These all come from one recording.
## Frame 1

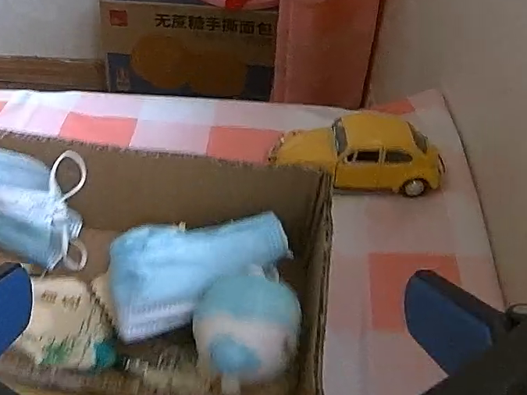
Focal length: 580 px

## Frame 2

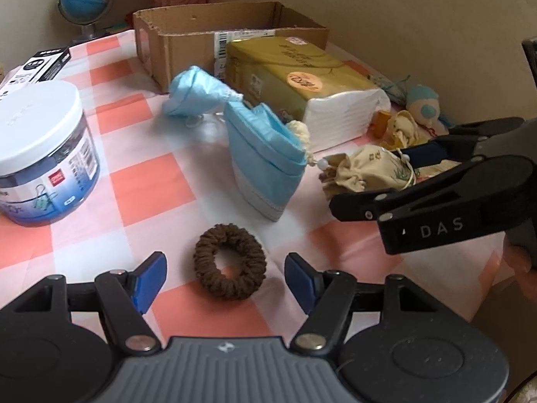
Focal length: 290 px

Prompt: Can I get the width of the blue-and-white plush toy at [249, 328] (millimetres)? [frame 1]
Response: about 45 mm

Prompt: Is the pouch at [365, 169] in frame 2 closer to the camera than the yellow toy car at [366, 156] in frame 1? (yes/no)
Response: yes

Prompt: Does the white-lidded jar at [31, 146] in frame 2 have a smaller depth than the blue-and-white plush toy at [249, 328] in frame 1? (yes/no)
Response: yes

